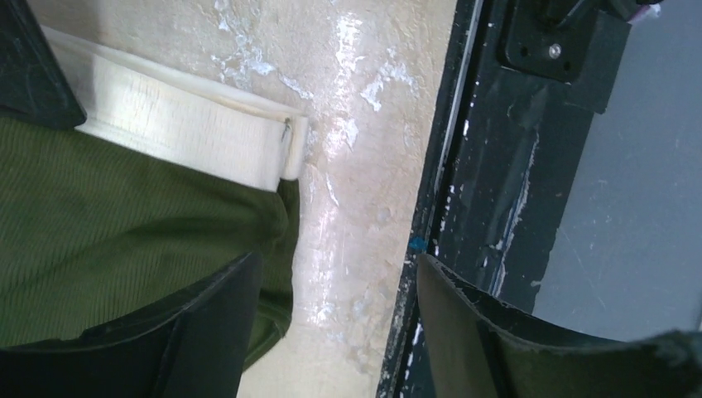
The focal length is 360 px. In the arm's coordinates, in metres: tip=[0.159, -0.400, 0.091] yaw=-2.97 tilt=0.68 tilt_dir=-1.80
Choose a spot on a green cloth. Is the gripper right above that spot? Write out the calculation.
Green cloth: pixel (125, 225)
Where the gripper would land: (303, 212)
Gap right in the picture: about -0.095 m
Gap up in the picture: about 0.001 m
Picture right, in the arm's axes = (cos(yaw), sin(yaw)) = (cos(-2.97), sin(-2.97)) = (-0.985, -0.171)
Picture up, in the arm's axes = (-sin(yaw), cos(yaw)) = (0.171, -0.985)
Move = gap right * picture right + gap up * picture up = -0.095 * (-0.985, -0.171) + 0.001 * (0.171, -0.985) = (0.094, 0.015) m
New position = tip + move = (0.159, -0.400) + (0.094, 0.015) = (0.253, -0.385) m
Length of the move = sqrt(0.094^2 + 0.015^2) = 0.095 m
Lined up (within 0.02 m)? 0.095 >= 0.02, so no
